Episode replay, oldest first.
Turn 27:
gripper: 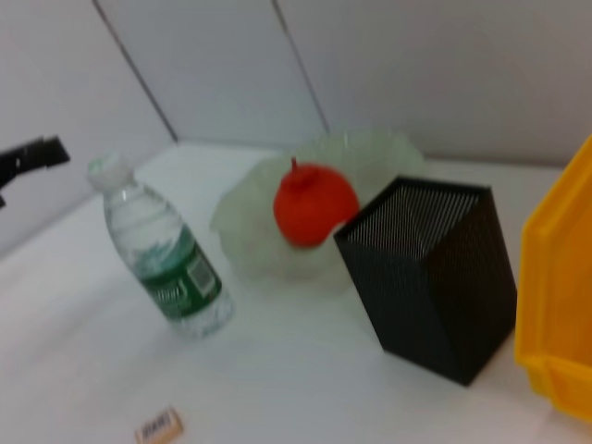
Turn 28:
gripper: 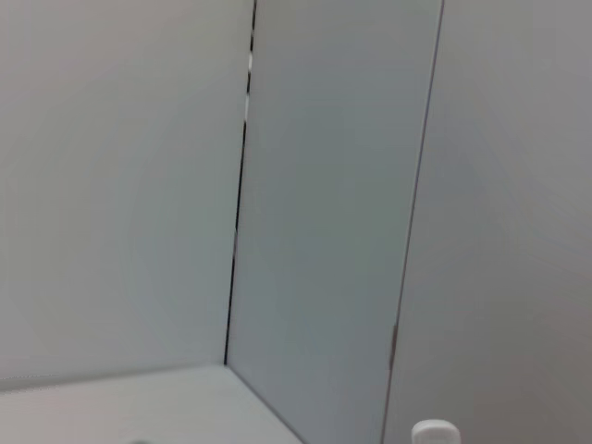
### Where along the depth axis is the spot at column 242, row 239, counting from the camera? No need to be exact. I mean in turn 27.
545 mm

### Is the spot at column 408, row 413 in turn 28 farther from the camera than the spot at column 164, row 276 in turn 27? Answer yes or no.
Yes

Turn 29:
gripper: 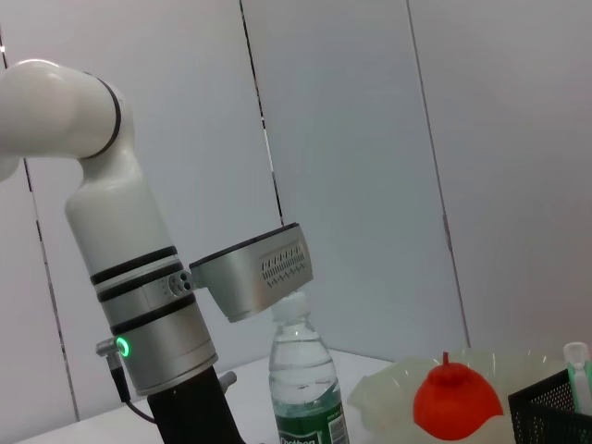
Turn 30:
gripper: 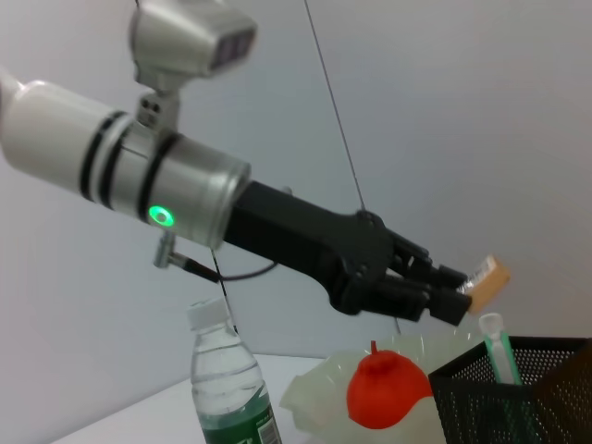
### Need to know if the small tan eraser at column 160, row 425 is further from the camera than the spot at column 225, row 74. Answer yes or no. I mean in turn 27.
No

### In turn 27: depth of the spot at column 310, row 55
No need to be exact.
637 mm

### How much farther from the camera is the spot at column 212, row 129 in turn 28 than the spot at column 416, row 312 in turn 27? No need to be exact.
532 mm

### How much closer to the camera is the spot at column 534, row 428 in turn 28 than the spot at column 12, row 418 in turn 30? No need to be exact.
373 mm

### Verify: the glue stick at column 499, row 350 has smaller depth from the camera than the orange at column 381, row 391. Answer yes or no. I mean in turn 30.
Yes

